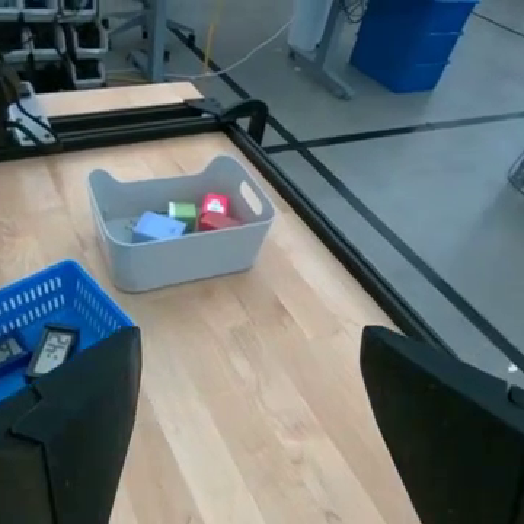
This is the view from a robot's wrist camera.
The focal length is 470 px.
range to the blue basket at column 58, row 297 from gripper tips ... 16 in
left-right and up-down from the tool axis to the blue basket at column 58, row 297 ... left: 6 in / down: 6 in
